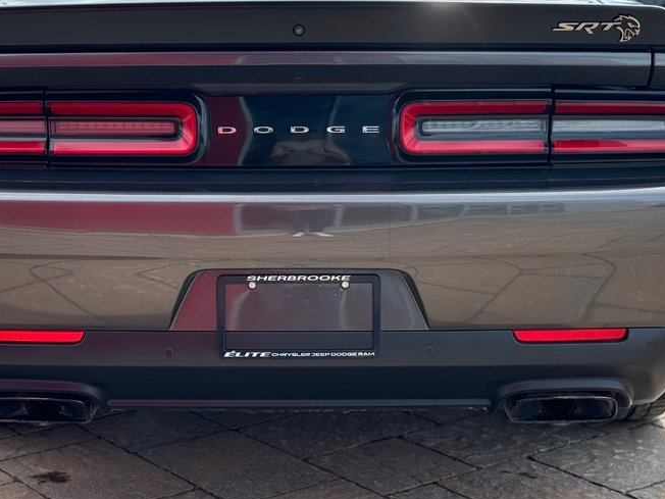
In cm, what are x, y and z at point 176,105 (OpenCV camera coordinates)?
(-35, -32, 276)

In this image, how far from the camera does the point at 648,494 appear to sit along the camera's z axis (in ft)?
10.9

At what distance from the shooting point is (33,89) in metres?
2.78

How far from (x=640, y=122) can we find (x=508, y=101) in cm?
32

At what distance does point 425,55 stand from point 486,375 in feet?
2.41

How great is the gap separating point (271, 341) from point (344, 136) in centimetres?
48

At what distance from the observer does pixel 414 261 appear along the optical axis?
272 centimetres

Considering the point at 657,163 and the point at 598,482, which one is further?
the point at 598,482

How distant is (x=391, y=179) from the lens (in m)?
2.75

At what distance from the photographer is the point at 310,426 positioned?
151 inches

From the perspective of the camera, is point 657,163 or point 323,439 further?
point 323,439

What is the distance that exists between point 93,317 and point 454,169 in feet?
2.85

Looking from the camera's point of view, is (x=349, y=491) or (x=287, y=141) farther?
(x=349, y=491)

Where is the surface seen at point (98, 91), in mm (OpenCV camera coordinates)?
(-521, -351, 2755)

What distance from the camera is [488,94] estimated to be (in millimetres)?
2785

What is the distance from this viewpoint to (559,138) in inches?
111

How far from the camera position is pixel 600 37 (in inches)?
109

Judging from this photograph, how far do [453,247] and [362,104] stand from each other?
373 mm

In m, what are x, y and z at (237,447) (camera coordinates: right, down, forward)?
(-0.28, 0.57, 3.65)

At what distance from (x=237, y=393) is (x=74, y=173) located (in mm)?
620

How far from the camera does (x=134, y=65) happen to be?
2.72 metres
